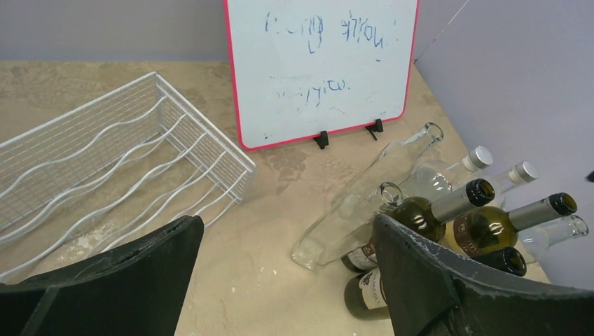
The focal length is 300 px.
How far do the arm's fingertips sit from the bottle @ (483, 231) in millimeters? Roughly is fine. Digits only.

398

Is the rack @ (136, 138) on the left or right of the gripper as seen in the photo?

left

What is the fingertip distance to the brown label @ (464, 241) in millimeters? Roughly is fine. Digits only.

411

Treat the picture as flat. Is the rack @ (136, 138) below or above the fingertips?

above

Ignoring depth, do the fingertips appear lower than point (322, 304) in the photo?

no

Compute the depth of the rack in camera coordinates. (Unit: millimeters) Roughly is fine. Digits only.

496

